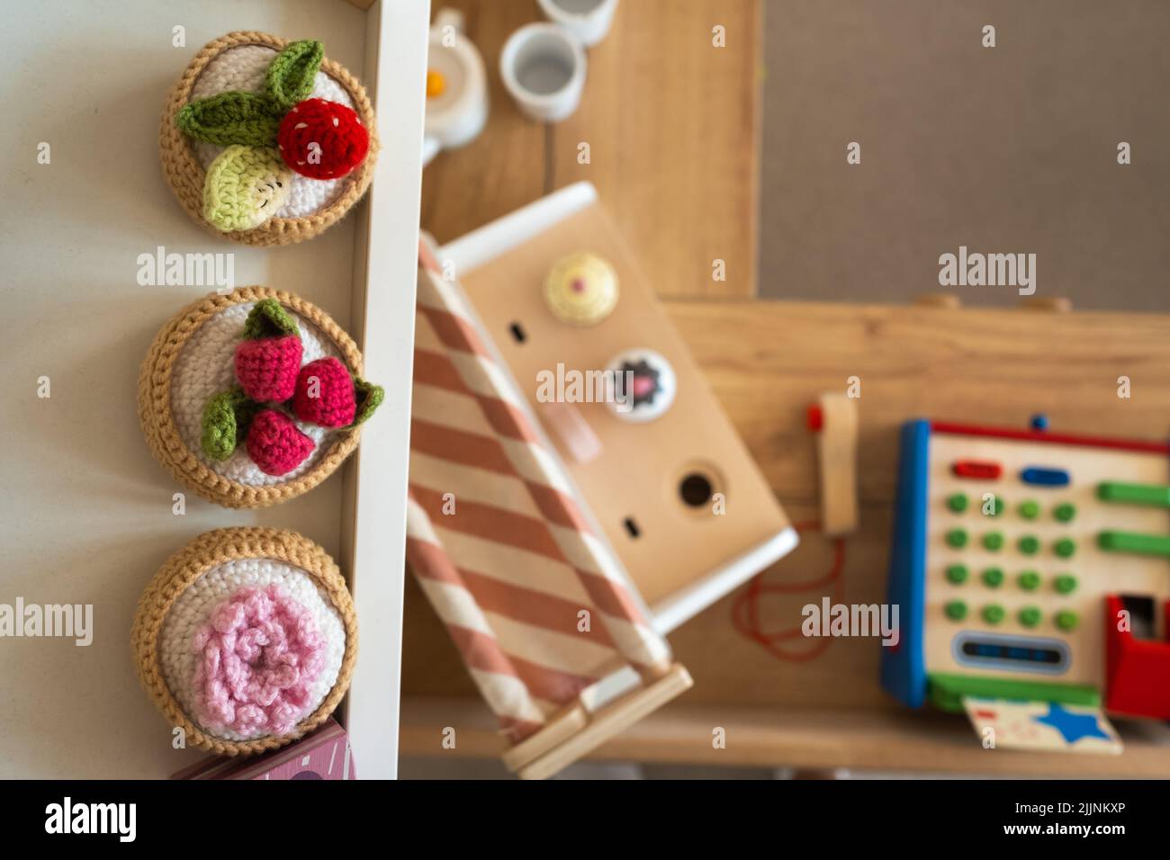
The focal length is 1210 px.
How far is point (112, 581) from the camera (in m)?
0.406
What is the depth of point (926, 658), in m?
0.669
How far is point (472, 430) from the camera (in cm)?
56.6
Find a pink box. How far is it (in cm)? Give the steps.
Position in the image: (285, 761)
Opposite edges: (171, 777), (351, 751)
Size in the image = √((351 - 171)² + (777 - 751)²) = 182 px
Actual size ≈ 6.0 cm
Depth = focal length × actual size / size in the image = 1210 × 6.0 / 182 = 39.9 cm
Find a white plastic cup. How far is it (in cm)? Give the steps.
Position in the image: (544, 71)
Opposite edges: (531, 23), (557, 121)
Size in the image = √((557 - 531)² + (121 - 23)²) = 101 px
Actual size ≈ 5.9 cm
Depth = focal length × actual size / size in the image = 1210 × 5.9 / 101 = 70.7 cm
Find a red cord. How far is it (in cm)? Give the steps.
Position in the image: (761, 588)
Opposite edges: (753, 641), (843, 538)
Size in the image = √((843 - 753)² + (641 - 538)²) = 137 px
Actual size ≈ 8.1 cm
Depth = focal length × actual size / size in the image = 1210 × 8.1 / 137 = 71.5 cm
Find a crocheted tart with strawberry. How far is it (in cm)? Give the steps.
Position in the image: (253, 397)
Opposite edges: (139, 406), (379, 388)
Size in the image = √((379 - 139)² + (406 - 388)²) = 241 px
Actual size ≈ 7.7 cm
Depth = focal length × actual size / size in the image = 1210 × 7.7 / 241 = 38.7 cm
